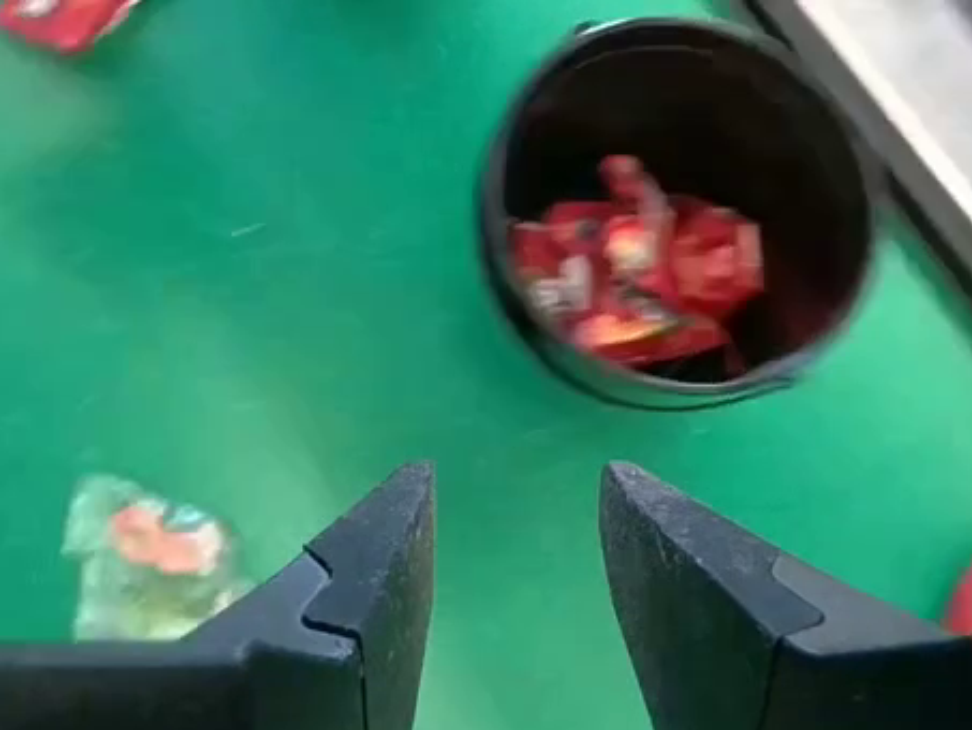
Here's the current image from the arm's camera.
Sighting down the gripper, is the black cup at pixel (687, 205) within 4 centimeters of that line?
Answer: no
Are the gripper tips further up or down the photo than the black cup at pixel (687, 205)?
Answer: down
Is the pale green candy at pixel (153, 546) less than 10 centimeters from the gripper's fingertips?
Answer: no
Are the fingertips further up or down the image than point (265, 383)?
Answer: down
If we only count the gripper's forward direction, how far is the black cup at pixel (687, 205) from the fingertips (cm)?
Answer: 24.8 centimeters
